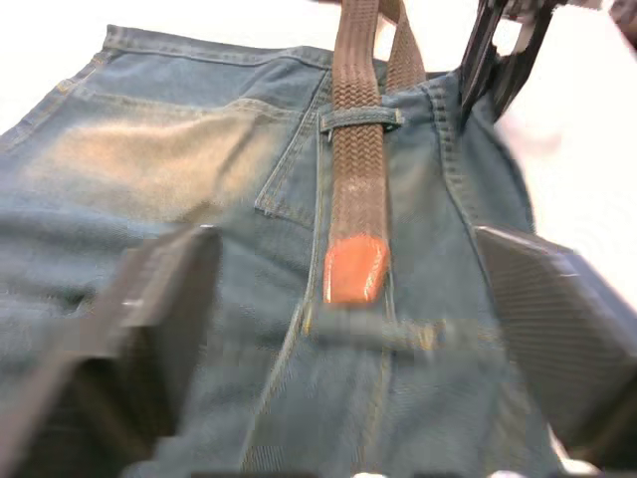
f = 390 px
How far off is the spot at (168, 248) from the spot at (368, 332), in mm? Roughly is fine.
151 mm

distance from camera to the spot at (71, 181), in mm? Roughly is fine.
280 mm

So is the spot at (505, 263) further from the camera than 200 mm, would you say?
no

Check which of the spot at (168, 248) and the spot at (158, 41) is farther from the camera.
the spot at (158, 41)

